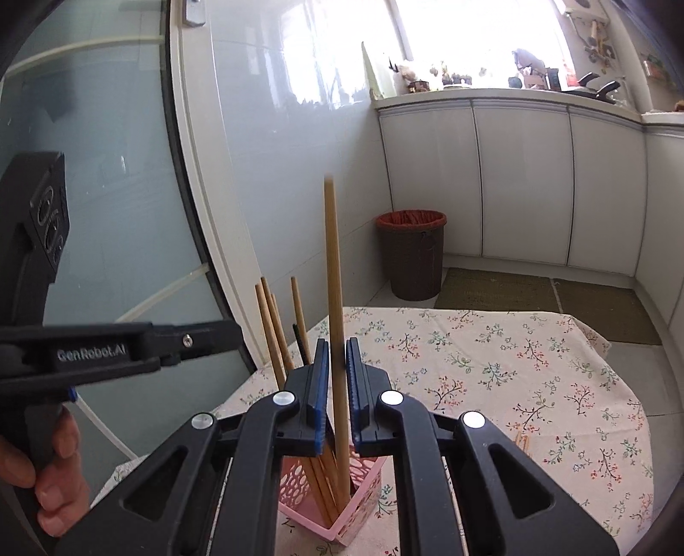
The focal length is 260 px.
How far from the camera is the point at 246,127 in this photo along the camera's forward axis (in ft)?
1.519

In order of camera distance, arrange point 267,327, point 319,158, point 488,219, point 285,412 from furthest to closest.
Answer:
point 488,219, point 319,158, point 267,327, point 285,412

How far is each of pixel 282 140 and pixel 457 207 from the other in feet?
2.430

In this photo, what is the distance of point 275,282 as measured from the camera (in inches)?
23.95

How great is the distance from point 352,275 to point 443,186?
0.523 m

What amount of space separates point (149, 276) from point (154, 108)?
225 mm

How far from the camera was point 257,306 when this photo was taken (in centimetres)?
41.5

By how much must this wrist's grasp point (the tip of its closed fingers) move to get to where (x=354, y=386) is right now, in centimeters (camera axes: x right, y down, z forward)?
(0.5, -0.1, -4.3)

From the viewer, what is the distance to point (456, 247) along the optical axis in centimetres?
105.0

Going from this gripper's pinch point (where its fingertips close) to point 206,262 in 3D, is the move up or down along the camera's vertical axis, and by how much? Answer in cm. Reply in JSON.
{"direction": "up", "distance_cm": 6.5}

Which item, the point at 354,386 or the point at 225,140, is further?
the point at 225,140

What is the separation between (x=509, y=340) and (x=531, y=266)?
0.807 metres

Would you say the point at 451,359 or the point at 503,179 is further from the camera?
the point at 503,179

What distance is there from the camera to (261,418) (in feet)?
0.220

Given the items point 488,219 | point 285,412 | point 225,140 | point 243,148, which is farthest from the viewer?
point 488,219

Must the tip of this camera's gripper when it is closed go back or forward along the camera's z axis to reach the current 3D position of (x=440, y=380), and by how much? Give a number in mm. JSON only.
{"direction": "forward", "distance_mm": 186}

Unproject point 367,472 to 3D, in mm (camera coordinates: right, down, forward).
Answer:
(25, 157, 177)

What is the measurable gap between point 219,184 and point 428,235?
0.686m

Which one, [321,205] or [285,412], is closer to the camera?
[285,412]

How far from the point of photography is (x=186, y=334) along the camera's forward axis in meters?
0.109

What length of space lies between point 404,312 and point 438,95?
86.1 cm

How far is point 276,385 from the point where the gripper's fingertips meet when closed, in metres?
0.279

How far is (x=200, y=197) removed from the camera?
0.303 metres

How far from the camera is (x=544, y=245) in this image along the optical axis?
81.4 centimetres

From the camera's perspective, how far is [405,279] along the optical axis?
95.0 cm

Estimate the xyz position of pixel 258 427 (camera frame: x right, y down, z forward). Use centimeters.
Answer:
(-2.2, 4.0, 6.3)

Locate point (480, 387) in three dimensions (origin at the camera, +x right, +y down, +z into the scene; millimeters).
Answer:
(186, 135, 286)
